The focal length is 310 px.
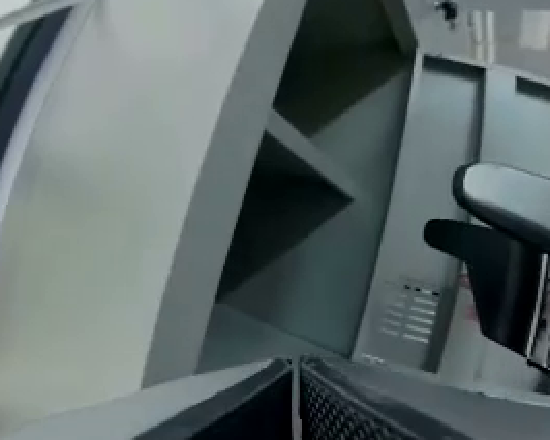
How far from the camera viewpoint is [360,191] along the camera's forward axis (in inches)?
15.72

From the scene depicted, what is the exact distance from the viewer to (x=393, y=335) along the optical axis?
33.7 centimetres

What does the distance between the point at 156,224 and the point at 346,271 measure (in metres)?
0.295

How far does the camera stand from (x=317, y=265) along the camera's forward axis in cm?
41.0

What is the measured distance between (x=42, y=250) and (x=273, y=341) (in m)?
0.262

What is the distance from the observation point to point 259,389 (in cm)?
8.9

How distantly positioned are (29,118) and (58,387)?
54.7 cm

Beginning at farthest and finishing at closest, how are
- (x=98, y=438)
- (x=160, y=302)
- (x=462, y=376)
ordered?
(x=462, y=376)
(x=160, y=302)
(x=98, y=438)

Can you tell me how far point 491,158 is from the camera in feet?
1.088

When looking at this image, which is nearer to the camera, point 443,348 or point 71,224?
point 71,224

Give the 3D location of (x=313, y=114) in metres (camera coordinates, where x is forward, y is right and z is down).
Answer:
(0.471, 0.060, -0.166)

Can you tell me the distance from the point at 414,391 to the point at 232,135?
120mm

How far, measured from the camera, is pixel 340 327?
0.373 m

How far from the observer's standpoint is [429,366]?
317 millimetres

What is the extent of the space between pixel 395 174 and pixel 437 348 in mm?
209

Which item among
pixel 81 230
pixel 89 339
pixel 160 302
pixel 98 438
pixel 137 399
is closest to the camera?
pixel 98 438

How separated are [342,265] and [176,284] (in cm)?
29.4

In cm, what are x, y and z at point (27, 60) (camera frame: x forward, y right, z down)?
(51.4, -52.4, -32.8)

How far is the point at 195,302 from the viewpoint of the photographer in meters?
0.136

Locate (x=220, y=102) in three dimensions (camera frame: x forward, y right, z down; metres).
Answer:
(0.130, -0.024, -0.052)

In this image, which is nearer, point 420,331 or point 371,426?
point 371,426

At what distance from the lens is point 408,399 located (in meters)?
0.073

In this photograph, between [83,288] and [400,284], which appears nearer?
[83,288]
